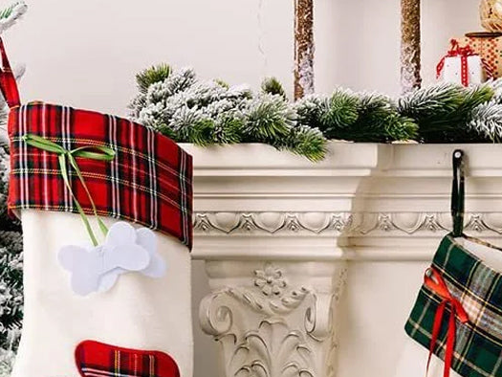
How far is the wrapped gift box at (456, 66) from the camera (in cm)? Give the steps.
Edge pixels: (435, 68), (484, 68)
Physical size: about 5.8 cm
Size in the image = 484 - 435 = 49 px
Focal length: about 1120 px
Distance = focal length * physical size / size in the image = 1120 * 5.8 / 49 = 132.6 cm
